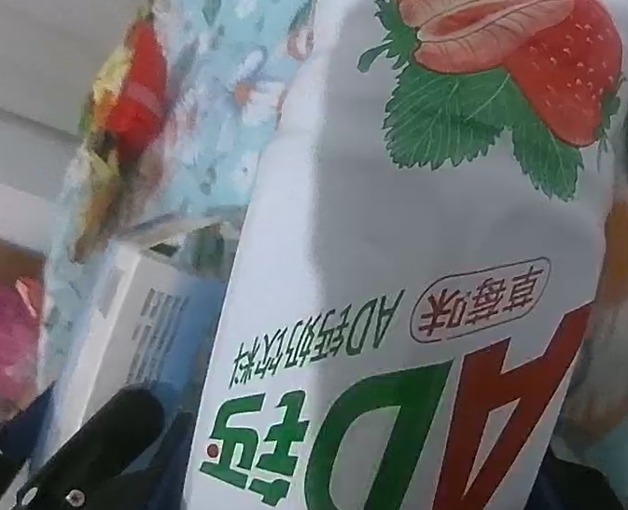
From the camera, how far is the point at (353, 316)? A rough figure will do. That's 3in.
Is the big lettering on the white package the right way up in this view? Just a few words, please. No, it's upside down.
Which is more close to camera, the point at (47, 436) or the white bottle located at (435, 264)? The white bottle located at (435, 264), it seems.
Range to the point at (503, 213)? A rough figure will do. 3in or so.
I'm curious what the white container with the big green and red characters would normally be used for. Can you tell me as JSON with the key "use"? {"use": "holding a flavoured milk drink"}
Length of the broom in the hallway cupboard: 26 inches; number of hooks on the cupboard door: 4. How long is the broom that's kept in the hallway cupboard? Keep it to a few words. 26 inches
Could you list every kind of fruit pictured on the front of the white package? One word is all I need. Strawberry
